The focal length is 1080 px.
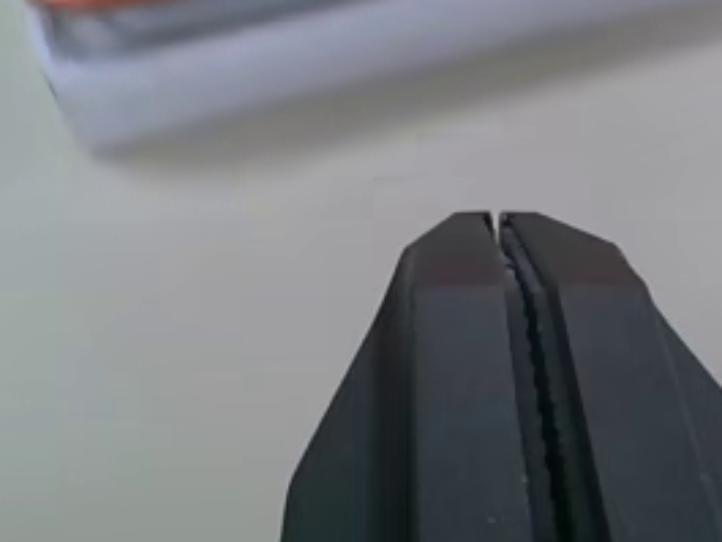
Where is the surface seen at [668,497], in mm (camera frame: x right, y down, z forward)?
(18, 13, 63)

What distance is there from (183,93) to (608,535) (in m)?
0.11

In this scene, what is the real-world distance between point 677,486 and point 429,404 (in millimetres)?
16

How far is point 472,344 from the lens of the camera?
2.85 inches

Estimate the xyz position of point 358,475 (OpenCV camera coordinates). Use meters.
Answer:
(0.000, 0.012, 0.068)

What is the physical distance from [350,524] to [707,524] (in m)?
0.02

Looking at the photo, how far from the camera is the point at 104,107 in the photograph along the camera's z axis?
6.22 inches

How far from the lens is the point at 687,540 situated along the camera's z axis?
6.1cm

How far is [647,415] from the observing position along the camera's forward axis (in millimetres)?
68

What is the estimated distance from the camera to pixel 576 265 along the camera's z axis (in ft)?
0.27

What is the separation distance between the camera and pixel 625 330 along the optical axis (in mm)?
73

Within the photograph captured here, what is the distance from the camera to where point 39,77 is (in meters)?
0.17

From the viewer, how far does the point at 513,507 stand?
0.205 ft

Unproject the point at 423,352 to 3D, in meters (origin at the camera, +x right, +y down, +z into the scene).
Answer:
(0.004, 0.005, 0.071)

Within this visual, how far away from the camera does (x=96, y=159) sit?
0.525 ft

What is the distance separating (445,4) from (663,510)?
0.11m
